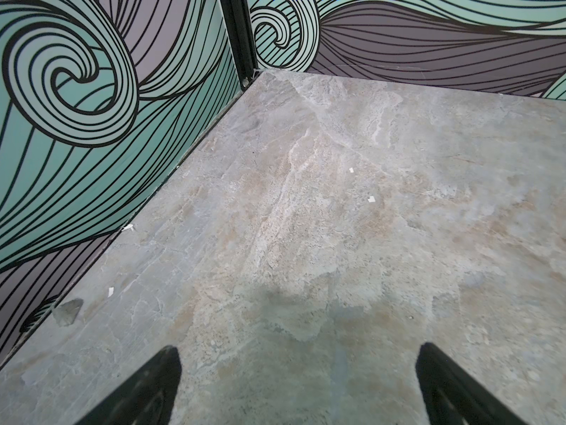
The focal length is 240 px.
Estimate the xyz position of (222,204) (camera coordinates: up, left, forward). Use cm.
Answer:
(0.7, 6.0, 24.2)

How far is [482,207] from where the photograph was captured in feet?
0.654

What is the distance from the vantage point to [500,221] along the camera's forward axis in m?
0.190

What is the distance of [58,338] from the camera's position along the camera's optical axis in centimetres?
18.3

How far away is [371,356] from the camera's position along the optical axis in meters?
0.148

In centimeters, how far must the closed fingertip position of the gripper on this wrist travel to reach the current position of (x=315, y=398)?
7.0

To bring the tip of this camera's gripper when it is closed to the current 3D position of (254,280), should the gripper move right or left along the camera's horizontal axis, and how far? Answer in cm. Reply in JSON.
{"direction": "left", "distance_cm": 2.8}

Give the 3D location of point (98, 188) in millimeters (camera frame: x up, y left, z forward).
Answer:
(24, 193, 263)

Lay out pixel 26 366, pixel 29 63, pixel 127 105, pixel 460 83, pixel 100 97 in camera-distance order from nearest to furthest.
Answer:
pixel 26 366 < pixel 29 63 < pixel 100 97 < pixel 127 105 < pixel 460 83

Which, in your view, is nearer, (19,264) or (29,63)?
(29,63)

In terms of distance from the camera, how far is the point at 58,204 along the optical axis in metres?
0.236

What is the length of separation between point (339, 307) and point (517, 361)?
0.360ft

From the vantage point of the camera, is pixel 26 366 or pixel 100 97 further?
pixel 100 97

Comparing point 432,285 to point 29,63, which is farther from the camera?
point 29,63

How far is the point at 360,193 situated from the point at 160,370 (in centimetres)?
19.6

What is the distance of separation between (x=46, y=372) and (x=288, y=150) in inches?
10.29

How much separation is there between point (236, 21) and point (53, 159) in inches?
12.28

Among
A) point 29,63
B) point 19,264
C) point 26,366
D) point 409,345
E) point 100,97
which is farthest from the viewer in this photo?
point 100,97

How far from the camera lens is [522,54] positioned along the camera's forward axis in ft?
0.933

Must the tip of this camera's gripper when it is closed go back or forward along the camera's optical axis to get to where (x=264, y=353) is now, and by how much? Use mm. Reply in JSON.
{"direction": "forward", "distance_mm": 63}

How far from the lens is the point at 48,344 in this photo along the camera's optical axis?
0.597 ft

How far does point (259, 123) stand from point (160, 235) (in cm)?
18.0

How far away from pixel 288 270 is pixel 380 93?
0.899 ft

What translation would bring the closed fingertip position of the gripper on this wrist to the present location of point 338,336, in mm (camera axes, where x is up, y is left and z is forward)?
(-26, -32, 63)

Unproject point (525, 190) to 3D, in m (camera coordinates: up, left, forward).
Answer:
(0.019, -0.222, 0.204)

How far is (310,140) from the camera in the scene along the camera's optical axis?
0.932 feet

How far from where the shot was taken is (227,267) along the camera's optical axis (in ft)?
0.653
